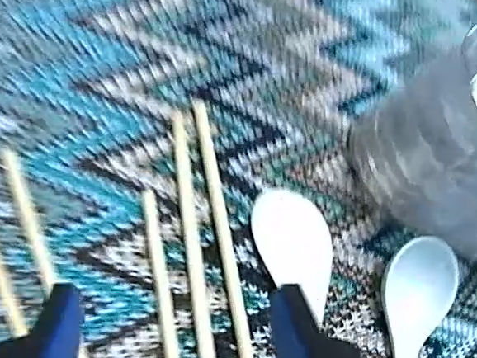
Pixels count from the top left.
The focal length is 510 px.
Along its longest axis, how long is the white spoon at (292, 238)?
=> 6.5 cm
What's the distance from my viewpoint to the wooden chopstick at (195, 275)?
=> 21.2 cm
